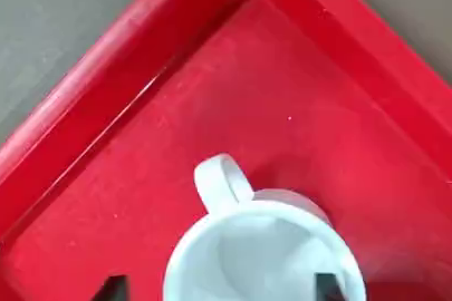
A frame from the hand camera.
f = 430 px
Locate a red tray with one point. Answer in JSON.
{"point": [92, 156]}
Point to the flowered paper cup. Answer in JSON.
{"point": null}
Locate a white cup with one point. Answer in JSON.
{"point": [263, 294]}
